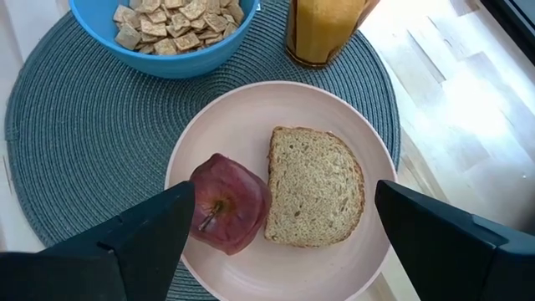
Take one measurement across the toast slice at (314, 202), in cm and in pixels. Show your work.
Real size ≈ 9.9 cm
Opposite edges: (312, 246), (319, 131)
Apparent size = √((319 - 312)² + (246 - 131)²) = 115 px
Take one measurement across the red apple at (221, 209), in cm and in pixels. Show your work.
Real size ≈ 5.1 cm
Opposite edges: (205, 242), (243, 167)
Apparent size = √((243 - 205)² + (242 - 167)²) = 84 px
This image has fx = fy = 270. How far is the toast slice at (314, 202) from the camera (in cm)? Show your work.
Depth = focal length × real size / apparent size = 270 × 9.9 / 115 = 23.2 cm
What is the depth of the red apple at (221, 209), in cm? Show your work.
Depth = focal length × real size / apparent size = 270 × 5.1 / 84 = 16.4 cm
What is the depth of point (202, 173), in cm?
17.1
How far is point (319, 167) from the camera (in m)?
0.237
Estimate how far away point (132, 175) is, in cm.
23.8
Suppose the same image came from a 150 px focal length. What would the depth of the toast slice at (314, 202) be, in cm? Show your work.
Depth = focal length × real size / apparent size = 150 × 9.9 / 115 = 12.9 cm
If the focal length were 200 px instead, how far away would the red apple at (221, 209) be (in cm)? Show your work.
Depth = focal length × real size / apparent size = 200 × 5.1 / 84 = 12.1 cm
